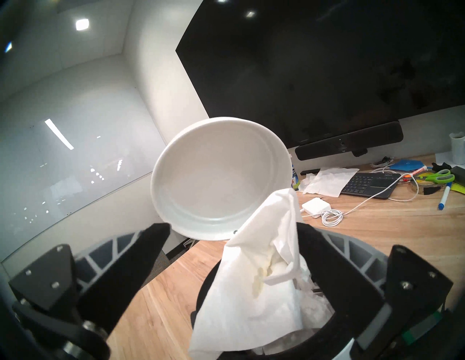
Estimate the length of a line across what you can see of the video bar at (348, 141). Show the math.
Actual size: about 7.5 cm
Edge pixels: (346, 133), (351, 151)
Apparent size = sqrt((351 - 346)^2 + (151 - 133)^2) = 19 px
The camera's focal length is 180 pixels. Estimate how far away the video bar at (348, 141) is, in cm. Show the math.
Depth = focal length * actual size / apparent size = 180 * 7.5 / 19 = 71.1 cm
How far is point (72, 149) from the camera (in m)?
1.842
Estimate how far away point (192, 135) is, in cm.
17.5
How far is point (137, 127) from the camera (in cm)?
230.3
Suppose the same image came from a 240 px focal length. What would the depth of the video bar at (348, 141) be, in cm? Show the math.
Depth = focal length * actual size / apparent size = 240 * 7.5 / 19 = 94.7 cm
